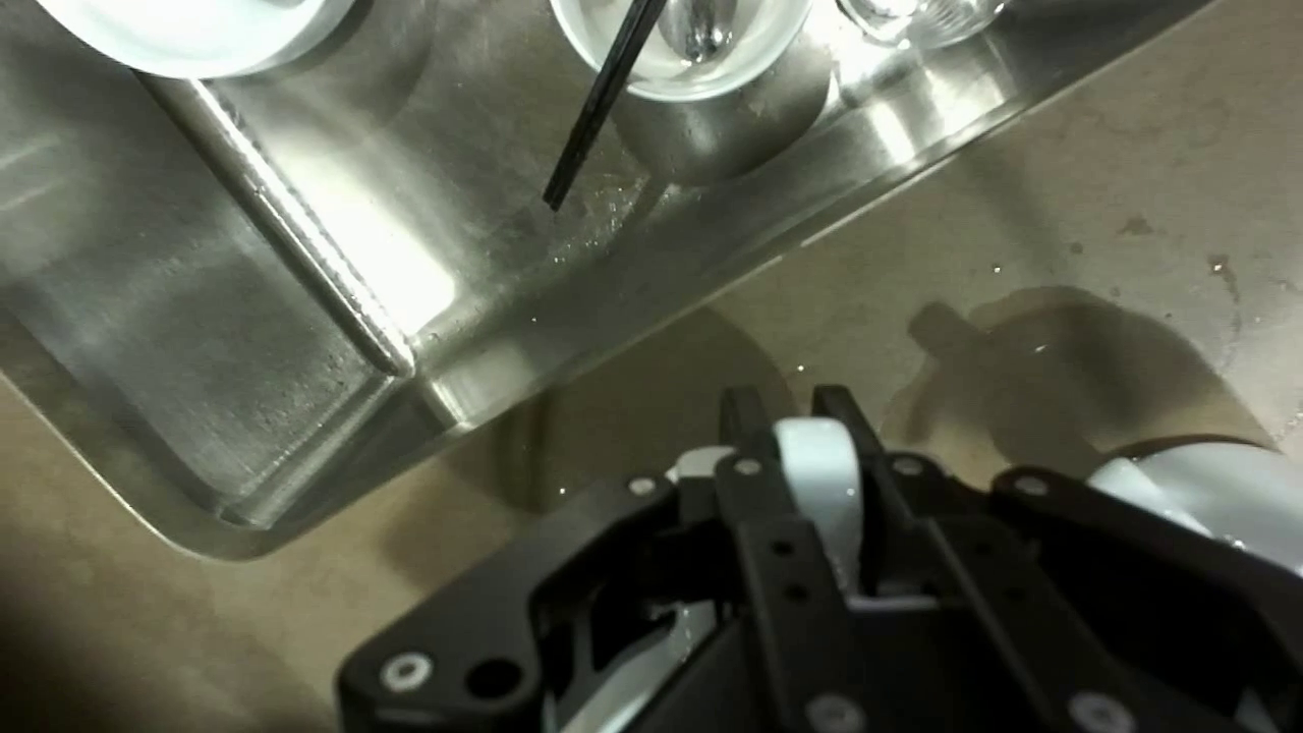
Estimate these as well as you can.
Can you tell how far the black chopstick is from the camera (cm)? 29.7 centimeters.
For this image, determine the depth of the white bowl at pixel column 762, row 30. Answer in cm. 34.0 centimeters.
